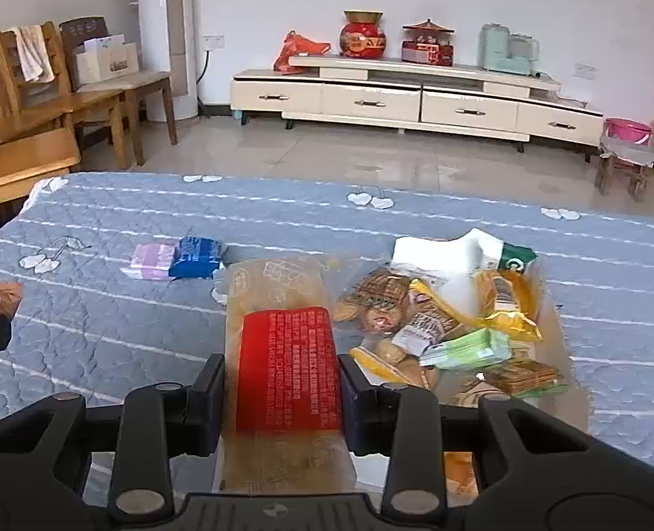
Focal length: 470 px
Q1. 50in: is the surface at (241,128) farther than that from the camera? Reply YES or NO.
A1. YES

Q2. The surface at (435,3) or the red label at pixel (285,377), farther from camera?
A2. The surface at (435,3)

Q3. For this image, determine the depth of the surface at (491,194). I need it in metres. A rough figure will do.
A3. About 1.99m

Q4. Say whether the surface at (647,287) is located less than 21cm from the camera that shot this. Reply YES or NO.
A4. NO

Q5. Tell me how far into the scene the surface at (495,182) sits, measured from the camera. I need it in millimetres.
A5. About 2055mm

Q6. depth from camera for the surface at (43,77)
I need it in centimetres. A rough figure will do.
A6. About 179cm

